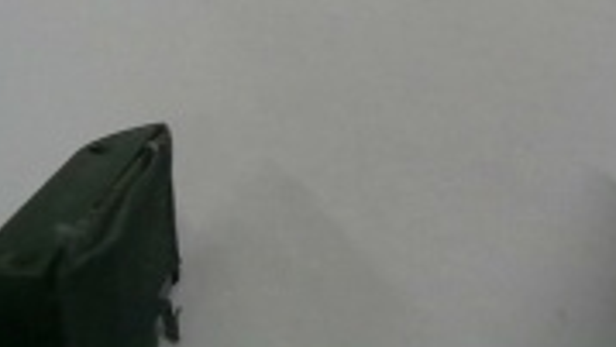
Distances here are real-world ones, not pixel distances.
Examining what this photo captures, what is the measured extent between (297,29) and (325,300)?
48 millimetres

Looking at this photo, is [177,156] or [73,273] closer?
[73,273]

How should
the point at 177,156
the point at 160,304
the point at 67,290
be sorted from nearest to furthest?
the point at 67,290 < the point at 160,304 < the point at 177,156

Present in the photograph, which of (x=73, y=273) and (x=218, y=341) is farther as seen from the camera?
(x=218, y=341)

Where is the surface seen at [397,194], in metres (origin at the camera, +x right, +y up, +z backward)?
(0.014, -0.003, -0.115)

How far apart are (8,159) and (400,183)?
6.3cm

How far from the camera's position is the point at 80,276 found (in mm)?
68

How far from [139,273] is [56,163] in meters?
0.05

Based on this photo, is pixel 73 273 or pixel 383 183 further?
pixel 383 183

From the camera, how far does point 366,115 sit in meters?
0.12

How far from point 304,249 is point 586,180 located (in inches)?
1.77

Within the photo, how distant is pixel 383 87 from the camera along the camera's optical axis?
0.12 metres

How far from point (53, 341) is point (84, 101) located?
6.8 cm

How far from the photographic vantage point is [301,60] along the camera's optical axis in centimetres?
12.7

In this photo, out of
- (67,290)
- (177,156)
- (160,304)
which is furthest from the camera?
(177,156)

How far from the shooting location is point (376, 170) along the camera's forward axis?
117 mm

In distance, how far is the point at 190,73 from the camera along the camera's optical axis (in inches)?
5.02

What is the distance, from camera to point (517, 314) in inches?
4.17

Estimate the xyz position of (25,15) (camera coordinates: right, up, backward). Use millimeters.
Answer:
(-50, 28, -135)

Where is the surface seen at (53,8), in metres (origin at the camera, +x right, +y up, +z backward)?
(-0.045, 0.030, -0.135)

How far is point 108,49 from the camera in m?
0.13

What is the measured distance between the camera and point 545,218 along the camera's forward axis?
0.366 feet

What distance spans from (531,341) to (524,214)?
0.063 feet
